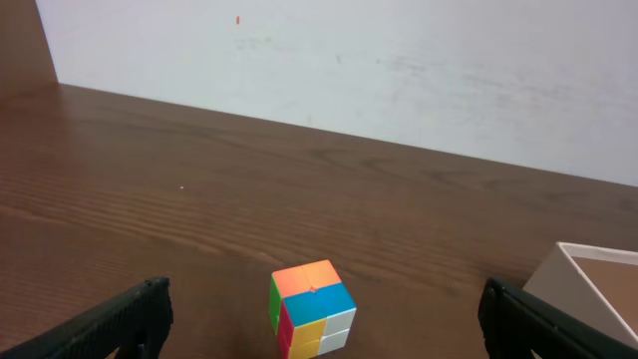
Query: Depth-wise, the surface at (25, 286) or the surface at (209, 19): which comes first? Answer in a sentence.
Result: Looking at the surface at (25, 286) and the surface at (209, 19), what sits nearer the lens is the surface at (25, 286).
Query: Verify: the surface at (51, 169) has smaller depth from the camera than the surface at (30, 216). Reply YES or NO.
Result: NO.
Query: dist the surface at (209, 19) to the surface at (108, 290) in meters? Answer in a sentence.
Result: Taking depth into account, the surface at (209, 19) and the surface at (108, 290) are 0.440 m apart.
